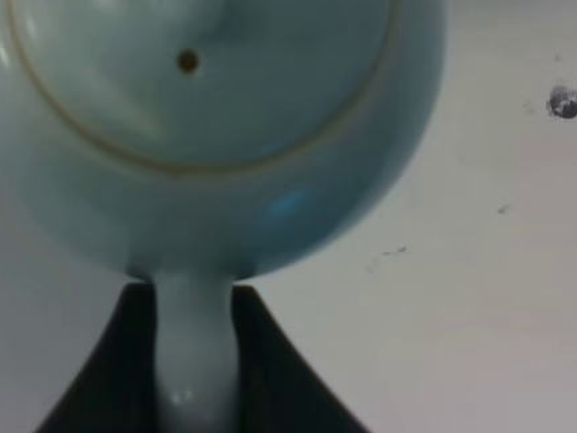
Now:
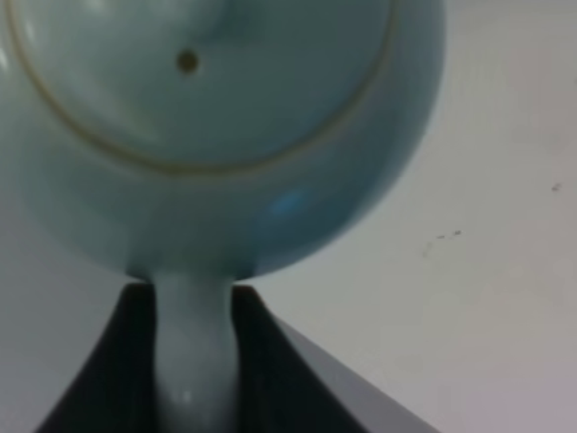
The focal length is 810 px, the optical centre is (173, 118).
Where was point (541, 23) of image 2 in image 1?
[495, 52]
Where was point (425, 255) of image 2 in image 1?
[378, 275]
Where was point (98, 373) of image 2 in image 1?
on the gripper
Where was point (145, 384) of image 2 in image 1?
on the gripper
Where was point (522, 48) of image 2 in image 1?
[476, 75]
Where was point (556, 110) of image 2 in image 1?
[507, 136]
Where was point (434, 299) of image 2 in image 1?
[386, 319]
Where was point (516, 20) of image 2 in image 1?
[471, 48]
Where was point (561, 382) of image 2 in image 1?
[506, 403]
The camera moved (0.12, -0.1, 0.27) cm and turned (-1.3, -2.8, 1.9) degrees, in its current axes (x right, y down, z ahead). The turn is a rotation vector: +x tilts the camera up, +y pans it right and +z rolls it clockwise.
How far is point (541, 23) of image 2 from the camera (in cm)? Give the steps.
Same point in image 1: (495, 52)
Lens distortion: small
Without the rotation = (495, 52) rotated by (1.3, 2.8, -1.9) degrees = (540, 20)
Disparity in y = 20 − 23 = -3 px, too small to triangulate
Depth by eye ≈ 21.4 cm
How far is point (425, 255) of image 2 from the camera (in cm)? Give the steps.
Same point in image 1: (378, 275)
Lens distortion: small
Without the rotation = (378, 275) rotated by (1.3, 2.8, -1.9) degrees = (425, 250)
Disparity in y = 250 − 255 = -5 px, too small to triangulate
Depth by eye ≈ 30.2 cm
